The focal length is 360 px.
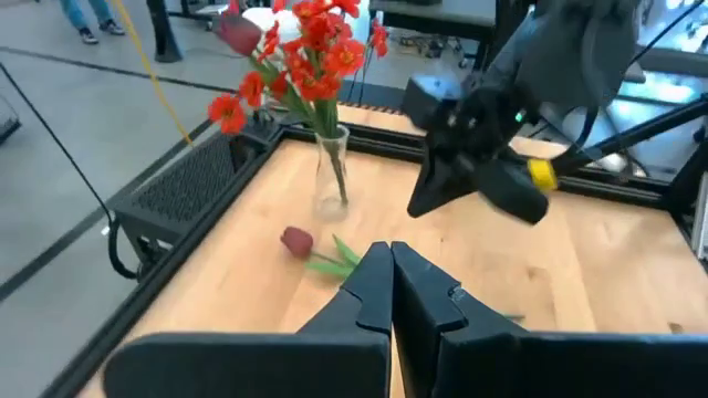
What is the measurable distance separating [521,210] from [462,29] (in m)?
0.93

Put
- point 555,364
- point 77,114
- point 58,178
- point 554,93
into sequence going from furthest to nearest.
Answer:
point 77,114, point 58,178, point 554,93, point 555,364

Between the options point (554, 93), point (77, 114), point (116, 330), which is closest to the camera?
point (554, 93)

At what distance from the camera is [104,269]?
1.60 metres

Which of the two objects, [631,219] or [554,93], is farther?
[631,219]

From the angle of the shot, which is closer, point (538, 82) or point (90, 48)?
point (538, 82)

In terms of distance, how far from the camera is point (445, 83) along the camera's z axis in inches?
11.82

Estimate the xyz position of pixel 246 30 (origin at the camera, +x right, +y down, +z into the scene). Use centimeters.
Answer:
(-11.2, -17.4, 36.1)

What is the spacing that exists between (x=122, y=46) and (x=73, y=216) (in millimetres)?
2497

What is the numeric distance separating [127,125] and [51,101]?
2.515 ft

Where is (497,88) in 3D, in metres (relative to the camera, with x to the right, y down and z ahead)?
(0.111, -0.090, 0.282)

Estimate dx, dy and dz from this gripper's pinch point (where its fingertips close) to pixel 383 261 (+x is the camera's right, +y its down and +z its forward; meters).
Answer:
(-0.003, -0.004, -0.019)

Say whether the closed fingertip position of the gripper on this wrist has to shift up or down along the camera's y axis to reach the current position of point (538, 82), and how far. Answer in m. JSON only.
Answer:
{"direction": "up", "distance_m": 0.104}

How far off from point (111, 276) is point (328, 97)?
1.67m

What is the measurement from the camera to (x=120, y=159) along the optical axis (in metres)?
2.19

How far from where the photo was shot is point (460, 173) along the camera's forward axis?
1.026 ft

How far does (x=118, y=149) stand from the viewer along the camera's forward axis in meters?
2.27

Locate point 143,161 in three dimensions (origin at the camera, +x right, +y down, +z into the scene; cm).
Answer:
(-131.2, -25.0, 218.6)

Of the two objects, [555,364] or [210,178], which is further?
[210,178]

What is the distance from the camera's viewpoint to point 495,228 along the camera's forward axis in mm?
568

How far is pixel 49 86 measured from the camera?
2857 millimetres

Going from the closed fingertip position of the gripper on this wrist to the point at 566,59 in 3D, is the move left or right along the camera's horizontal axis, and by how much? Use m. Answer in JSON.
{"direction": "right", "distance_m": 0.126}

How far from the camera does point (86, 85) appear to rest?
113.83 inches

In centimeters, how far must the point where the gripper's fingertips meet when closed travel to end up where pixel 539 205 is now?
20.6

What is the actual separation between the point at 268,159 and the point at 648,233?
66.3 centimetres

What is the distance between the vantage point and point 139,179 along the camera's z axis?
80.86 inches

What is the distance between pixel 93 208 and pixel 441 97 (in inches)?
86.22
